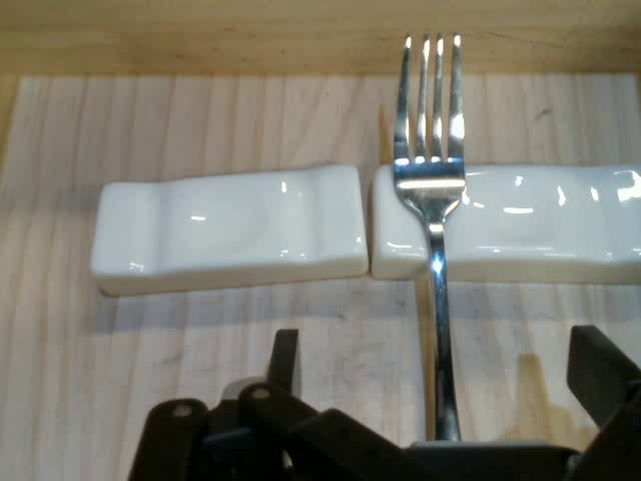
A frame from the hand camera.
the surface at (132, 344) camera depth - 23.8 centimeters
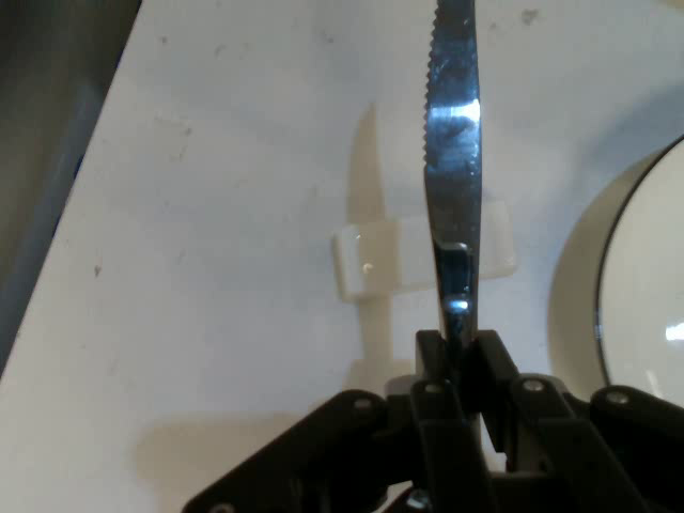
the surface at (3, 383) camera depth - 29.7 centimeters
